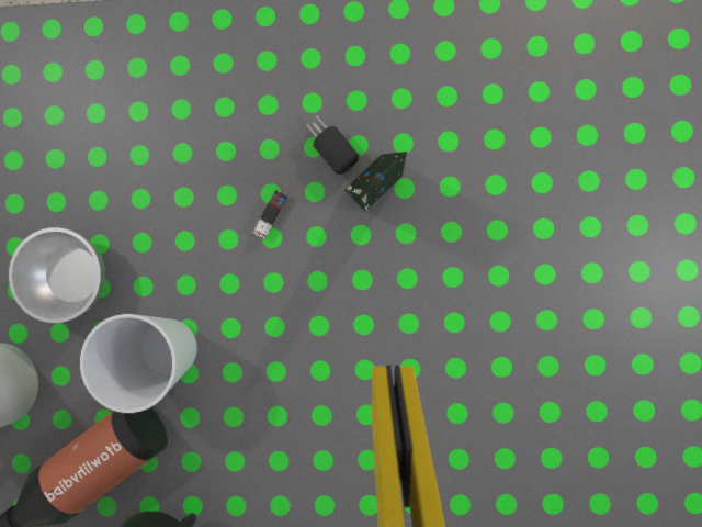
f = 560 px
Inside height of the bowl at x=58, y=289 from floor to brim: 32 millimetres
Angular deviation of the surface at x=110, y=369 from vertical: 8 degrees
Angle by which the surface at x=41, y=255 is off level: 54 degrees
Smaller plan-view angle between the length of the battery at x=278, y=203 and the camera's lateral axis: 62 degrees
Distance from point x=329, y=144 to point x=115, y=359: 295 millimetres
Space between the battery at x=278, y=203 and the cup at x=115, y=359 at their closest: 118 millimetres
